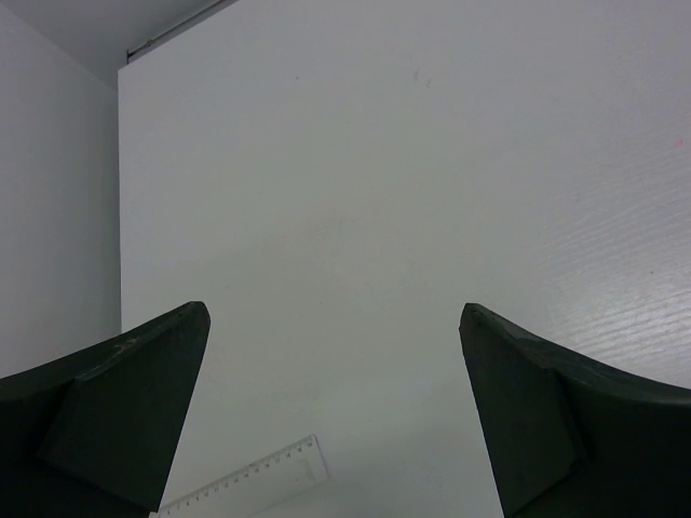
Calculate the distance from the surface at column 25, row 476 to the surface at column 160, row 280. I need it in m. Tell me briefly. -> Around 0.375m.
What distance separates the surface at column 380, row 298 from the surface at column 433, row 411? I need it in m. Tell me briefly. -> Close to 0.091m.
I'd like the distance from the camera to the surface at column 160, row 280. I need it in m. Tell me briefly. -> Close to 0.417m.
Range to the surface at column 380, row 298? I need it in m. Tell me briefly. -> Close to 0.329m.
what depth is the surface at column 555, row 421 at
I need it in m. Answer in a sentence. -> Its depth is about 0.082m.
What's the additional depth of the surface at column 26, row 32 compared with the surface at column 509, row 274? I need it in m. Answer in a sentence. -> The gap is 0.228m.
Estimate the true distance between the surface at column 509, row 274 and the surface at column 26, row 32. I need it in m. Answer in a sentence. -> I get 0.642m.
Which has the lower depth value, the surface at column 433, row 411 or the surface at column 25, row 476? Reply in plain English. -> The surface at column 25, row 476, by the look of it.
